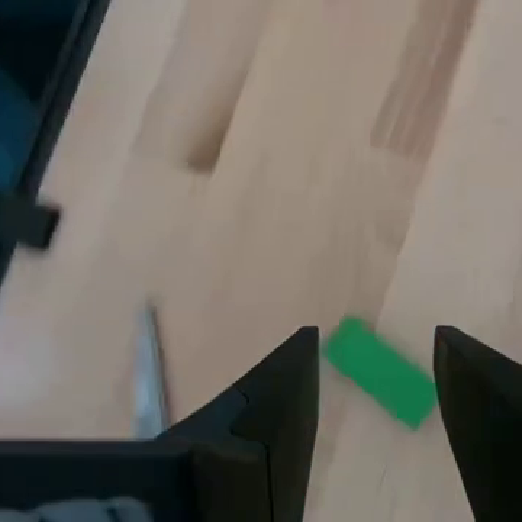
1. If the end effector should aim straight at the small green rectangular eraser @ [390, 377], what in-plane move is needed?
1.3 cm to the right, 5.1 cm down
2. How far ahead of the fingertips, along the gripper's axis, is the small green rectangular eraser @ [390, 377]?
~6.0 cm
